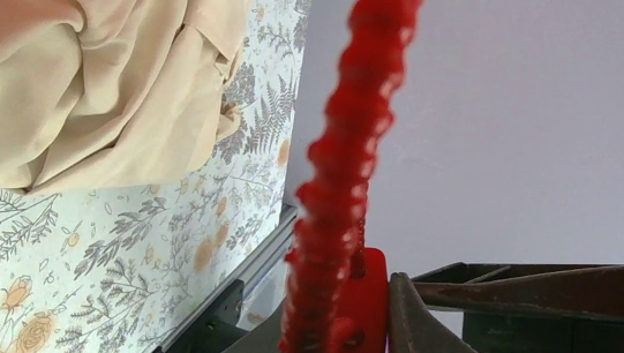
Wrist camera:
measured depth of the spot at pixel x=260, y=298:
74.5 cm
which farther the spot at pixel x=533, y=322 or the spot at pixel x=300, y=96:
the spot at pixel x=300, y=96
the spot at pixel x=594, y=105 z-depth:
63.5 cm
the spot at pixel x=142, y=164 depth from viewpoint:
31.7 cm
the spot at pixel x=45, y=212 camera range:
31.2 cm
